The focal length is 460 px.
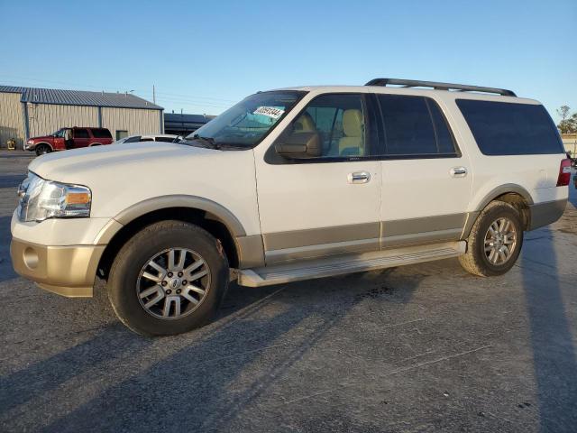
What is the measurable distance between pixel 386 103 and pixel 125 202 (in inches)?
100.0

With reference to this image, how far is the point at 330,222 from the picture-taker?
12.6ft

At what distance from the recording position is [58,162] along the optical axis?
3.26 metres

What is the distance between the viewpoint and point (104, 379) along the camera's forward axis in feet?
8.96

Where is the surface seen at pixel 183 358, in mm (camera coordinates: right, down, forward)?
(-694, 939, 3021)

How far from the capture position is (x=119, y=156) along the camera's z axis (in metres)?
3.36

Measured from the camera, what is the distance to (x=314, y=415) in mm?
2398

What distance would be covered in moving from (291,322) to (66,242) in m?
1.75

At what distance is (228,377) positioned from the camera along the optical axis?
2770 mm

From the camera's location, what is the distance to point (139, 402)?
8.17ft

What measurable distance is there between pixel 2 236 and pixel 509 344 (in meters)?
6.31

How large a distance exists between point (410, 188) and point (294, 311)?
5.08 ft

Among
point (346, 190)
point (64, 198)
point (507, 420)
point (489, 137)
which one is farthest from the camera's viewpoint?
point (489, 137)

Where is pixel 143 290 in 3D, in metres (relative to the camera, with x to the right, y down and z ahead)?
(-1.04, 0.53, 3.29)

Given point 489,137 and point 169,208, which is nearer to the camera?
point 169,208

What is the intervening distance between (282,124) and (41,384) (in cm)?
246

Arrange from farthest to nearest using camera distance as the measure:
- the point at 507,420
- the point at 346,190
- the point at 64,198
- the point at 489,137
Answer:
1. the point at 489,137
2. the point at 346,190
3. the point at 64,198
4. the point at 507,420

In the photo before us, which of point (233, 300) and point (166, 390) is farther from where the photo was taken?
point (233, 300)

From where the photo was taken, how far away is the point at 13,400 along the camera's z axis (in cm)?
249

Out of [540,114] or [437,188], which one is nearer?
[437,188]

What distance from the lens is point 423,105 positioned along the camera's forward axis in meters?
4.54

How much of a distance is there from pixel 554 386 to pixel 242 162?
253 centimetres

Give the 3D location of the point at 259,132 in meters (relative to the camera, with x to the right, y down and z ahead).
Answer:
(-0.24, -0.70, 3.77)
